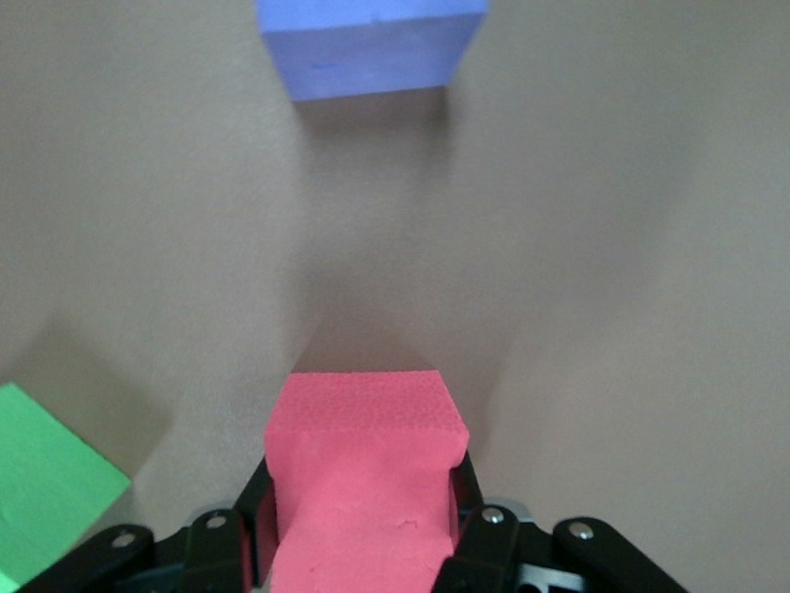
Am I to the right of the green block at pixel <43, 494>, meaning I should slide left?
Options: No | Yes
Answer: Yes
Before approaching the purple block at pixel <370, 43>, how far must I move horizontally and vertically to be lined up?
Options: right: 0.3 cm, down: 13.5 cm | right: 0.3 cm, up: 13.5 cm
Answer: right: 0.3 cm, up: 13.5 cm
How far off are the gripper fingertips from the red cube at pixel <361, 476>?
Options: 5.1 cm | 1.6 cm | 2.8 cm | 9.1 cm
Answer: 2.8 cm
